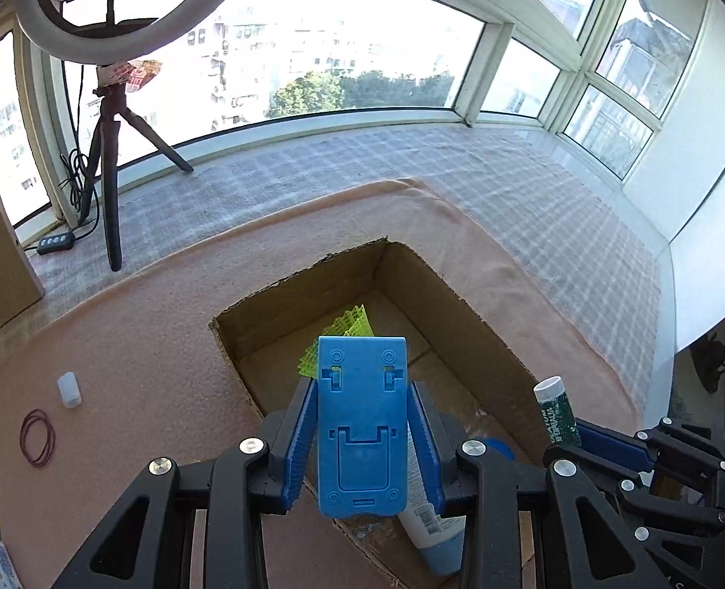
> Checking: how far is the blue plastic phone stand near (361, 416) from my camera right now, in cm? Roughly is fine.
12
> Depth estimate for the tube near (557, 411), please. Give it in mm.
121
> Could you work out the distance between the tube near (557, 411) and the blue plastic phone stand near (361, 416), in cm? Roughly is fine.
9
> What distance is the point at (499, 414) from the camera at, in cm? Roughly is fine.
24
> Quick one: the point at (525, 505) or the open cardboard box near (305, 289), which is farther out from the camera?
open cardboard box near (305, 289)
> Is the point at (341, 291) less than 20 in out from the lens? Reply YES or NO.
YES
